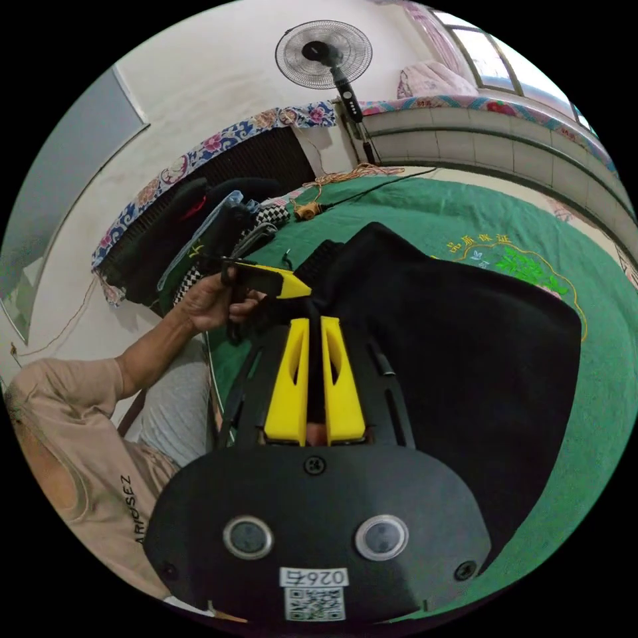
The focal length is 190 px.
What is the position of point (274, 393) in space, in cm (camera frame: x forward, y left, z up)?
(7.2, 1.8, -2.9)

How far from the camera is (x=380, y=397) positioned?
70 mm

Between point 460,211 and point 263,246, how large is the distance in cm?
56.7

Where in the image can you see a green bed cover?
(598, 399)

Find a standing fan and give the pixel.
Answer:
(324, 52)

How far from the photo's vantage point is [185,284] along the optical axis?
0.57 metres

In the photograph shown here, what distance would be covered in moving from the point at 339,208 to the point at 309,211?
0.11 m

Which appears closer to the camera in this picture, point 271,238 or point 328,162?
point 271,238

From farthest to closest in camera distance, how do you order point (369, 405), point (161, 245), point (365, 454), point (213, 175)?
point (213, 175)
point (161, 245)
point (369, 405)
point (365, 454)

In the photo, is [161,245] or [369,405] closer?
[369,405]

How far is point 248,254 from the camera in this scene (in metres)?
0.60

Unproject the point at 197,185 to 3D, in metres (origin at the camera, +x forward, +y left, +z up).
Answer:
(0.392, 0.364, 0.411)

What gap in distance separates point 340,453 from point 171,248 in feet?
2.33

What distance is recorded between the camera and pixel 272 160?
34.63 inches

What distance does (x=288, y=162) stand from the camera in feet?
3.04

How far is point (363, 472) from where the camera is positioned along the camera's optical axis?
42mm

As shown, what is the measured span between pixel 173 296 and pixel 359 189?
2.622 ft

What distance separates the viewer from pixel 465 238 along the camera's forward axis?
0.25 metres

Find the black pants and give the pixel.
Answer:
(464, 359)

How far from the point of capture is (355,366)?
0.08 m
